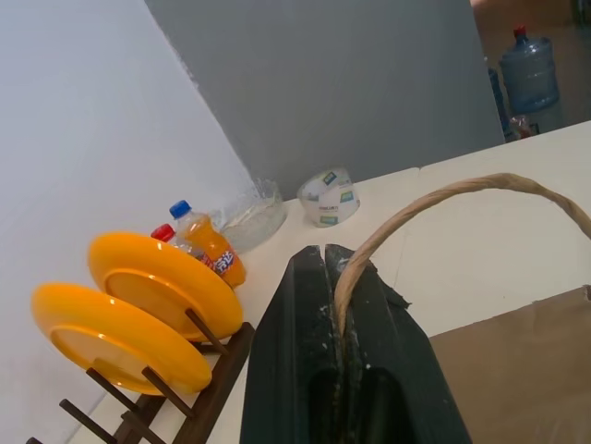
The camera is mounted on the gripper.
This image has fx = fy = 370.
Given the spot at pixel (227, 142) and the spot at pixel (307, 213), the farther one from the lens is the spot at pixel (227, 142).
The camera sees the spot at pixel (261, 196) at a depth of 29.6 in.
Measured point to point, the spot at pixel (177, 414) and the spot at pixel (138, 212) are 12.9 in apart.
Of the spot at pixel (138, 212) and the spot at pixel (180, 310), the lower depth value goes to the spot at pixel (180, 310).
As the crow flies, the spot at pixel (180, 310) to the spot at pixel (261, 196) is 16.0 in.
